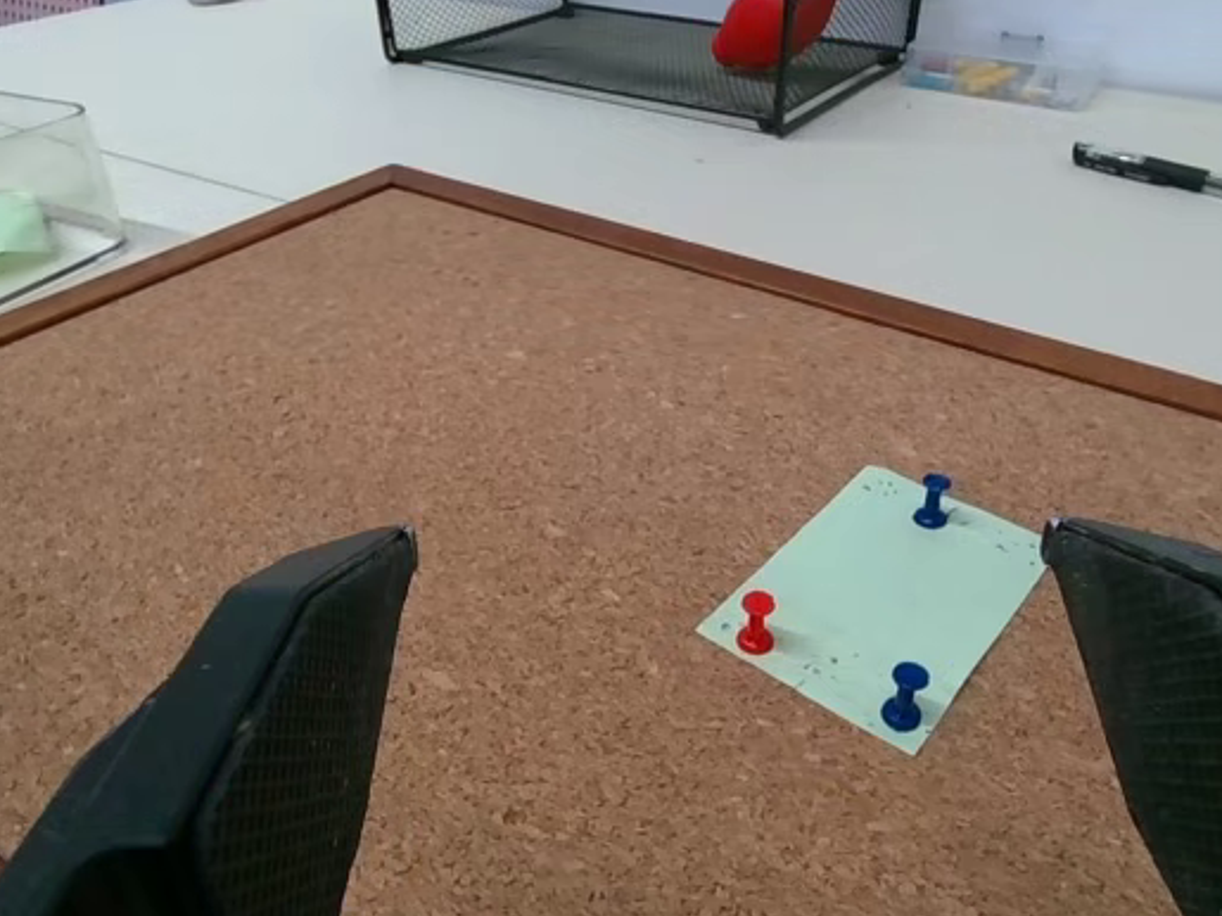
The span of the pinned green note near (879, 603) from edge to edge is 4.9 centimeters.
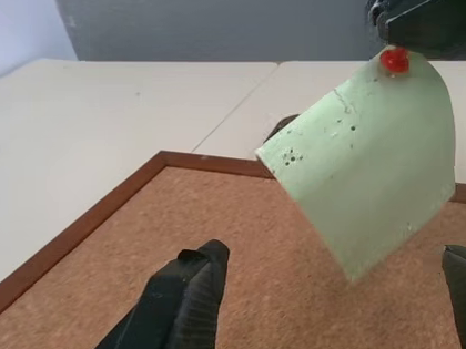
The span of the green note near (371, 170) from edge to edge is 5.2 centimeters.
